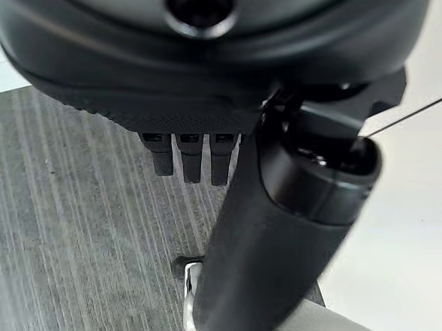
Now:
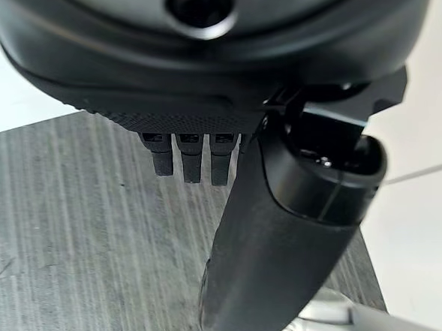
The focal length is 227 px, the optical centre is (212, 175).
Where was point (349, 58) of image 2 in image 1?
on the gripper
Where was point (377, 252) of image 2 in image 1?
hidden
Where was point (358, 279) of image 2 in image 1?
hidden
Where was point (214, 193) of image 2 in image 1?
[154, 179]
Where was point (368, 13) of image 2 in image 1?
on the gripper
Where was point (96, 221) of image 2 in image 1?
[23, 213]
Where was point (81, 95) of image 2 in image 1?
on the gripper
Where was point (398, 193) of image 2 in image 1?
hidden
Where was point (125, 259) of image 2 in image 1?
[58, 252]
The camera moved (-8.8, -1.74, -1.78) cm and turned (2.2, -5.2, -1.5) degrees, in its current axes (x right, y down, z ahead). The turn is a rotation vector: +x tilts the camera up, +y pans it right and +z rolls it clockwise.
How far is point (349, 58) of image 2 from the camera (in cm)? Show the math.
In image 1: it moves with the camera, so can't triangulate
Estimated depth ~ 5.2 cm
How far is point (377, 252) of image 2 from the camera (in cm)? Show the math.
In image 1: hidden, so can't triangulate
Estimated depth ~ 55.0 cm
